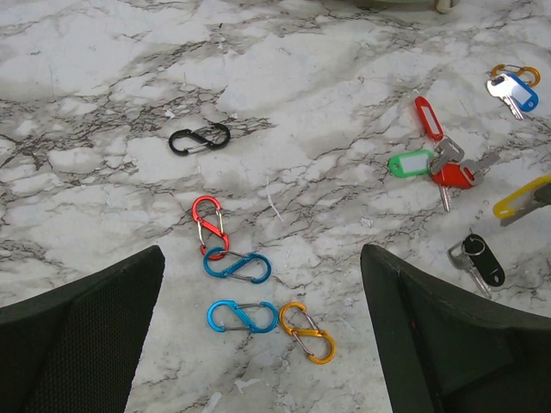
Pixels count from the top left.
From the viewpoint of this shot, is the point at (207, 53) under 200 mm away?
no
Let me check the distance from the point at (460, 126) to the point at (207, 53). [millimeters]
254 mm
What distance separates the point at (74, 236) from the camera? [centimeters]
25.0 cm
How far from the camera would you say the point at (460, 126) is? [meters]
0.331 m
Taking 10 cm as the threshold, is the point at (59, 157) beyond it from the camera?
yes
